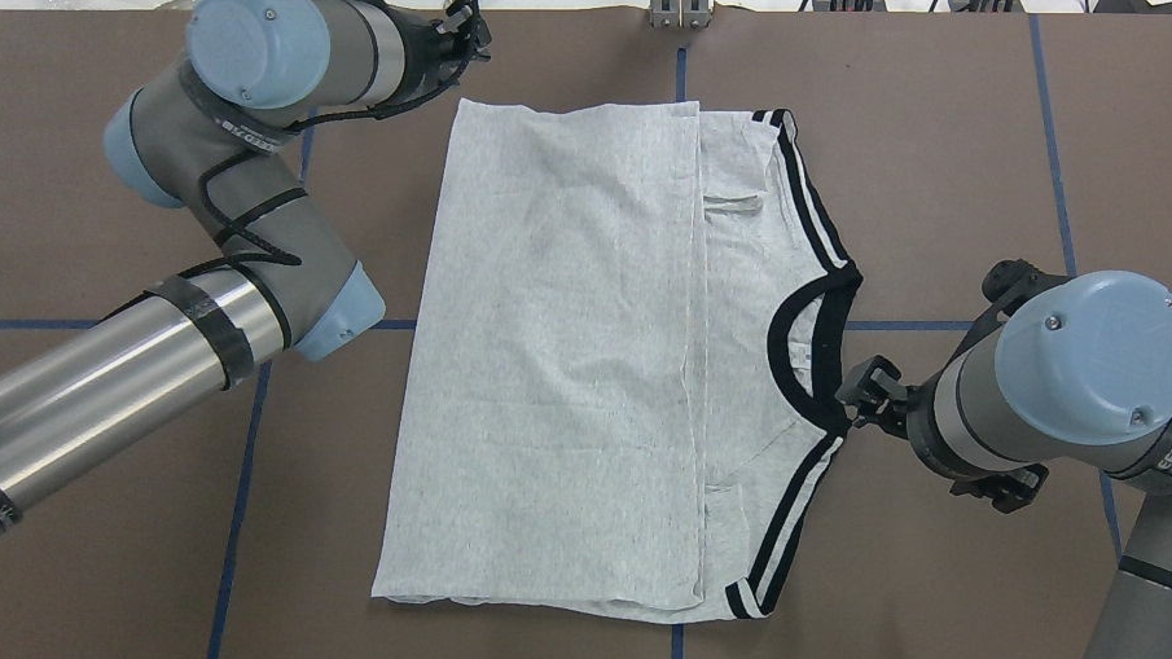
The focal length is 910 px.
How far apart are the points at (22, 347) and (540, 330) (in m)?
0.501
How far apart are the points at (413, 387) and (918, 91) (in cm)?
63.2
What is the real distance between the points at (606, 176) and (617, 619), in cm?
45.3
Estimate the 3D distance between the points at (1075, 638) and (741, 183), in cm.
54.9
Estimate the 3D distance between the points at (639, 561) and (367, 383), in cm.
31.9
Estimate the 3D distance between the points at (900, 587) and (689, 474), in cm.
21.5
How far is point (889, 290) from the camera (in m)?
0.916
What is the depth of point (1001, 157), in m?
0.977
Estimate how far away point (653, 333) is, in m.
0.886
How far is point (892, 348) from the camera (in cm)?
89.2
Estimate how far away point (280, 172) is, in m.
0.654
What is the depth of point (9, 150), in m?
0.963
